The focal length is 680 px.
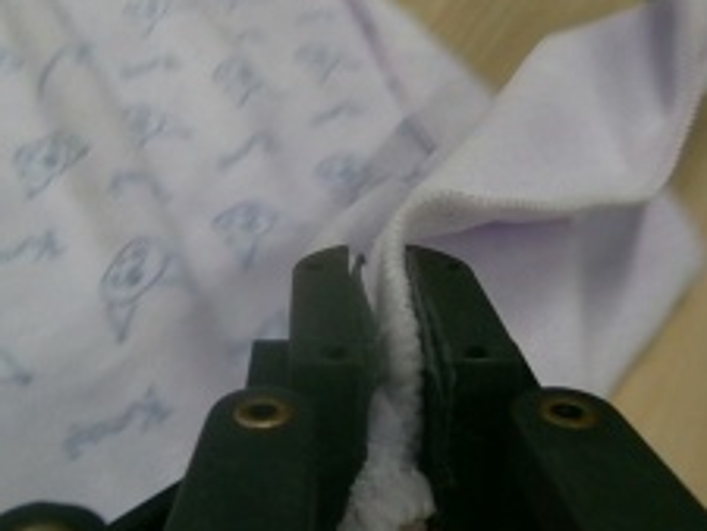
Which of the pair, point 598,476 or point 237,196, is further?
point 237,196

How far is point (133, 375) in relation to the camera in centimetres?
17.8

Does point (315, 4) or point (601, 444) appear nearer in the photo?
point (601, 444)

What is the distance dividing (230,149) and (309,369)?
0.185 meters

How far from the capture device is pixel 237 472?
0.062 metres

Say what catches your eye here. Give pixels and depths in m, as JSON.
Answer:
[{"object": "hem", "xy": [397, 356], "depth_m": 0.092}]

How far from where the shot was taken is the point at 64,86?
0.243m

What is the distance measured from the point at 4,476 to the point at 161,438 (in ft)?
0.121

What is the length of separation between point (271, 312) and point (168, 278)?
0.033 metres

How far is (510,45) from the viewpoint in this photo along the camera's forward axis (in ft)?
1.272

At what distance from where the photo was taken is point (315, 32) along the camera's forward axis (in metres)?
0.327

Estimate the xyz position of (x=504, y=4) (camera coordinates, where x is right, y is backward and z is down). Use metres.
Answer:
(0.092, -0.422, -0.160)

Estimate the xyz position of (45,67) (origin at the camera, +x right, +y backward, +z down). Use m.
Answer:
(-0.115, -0.247, -0.074)

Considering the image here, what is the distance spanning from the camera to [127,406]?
17.2 cm

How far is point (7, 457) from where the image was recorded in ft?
0.507

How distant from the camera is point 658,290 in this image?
0.266 m

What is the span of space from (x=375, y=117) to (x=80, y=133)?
0.409 ft
